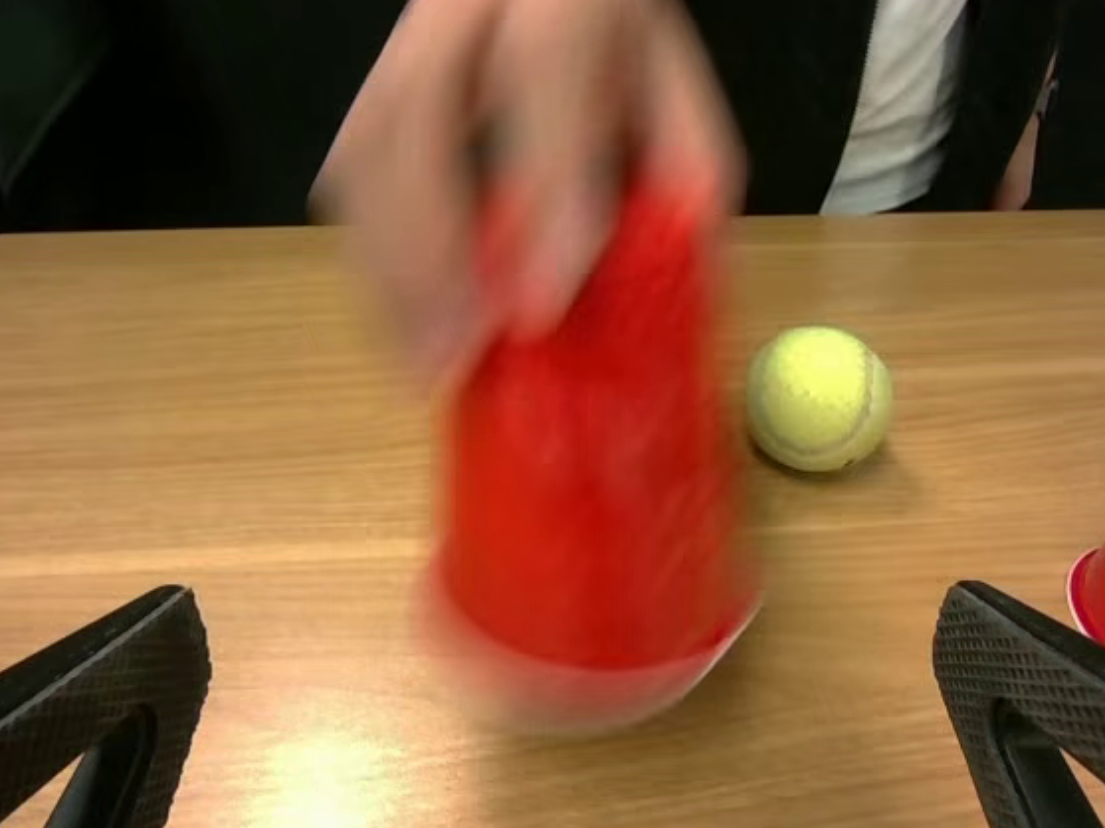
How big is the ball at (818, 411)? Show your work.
True span ≈ 6.4 cm
Endpoints: (818, 325), (818, 474)
Span in pixels = 474 − 325 = 149 px
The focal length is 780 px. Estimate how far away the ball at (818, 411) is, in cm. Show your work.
Distance = focal length × true span ÷ span in pixels = 780 × 6.4 ÷ 149 = 33.5 cm
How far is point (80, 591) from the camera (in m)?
0.288
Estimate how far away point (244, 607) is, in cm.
28.3
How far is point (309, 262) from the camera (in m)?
0.538
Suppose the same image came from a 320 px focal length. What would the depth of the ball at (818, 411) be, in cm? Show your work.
Distance = focal length × true span ÷ span in pixels = 320 × 6.4 ÷ 149 = 13.7 cm
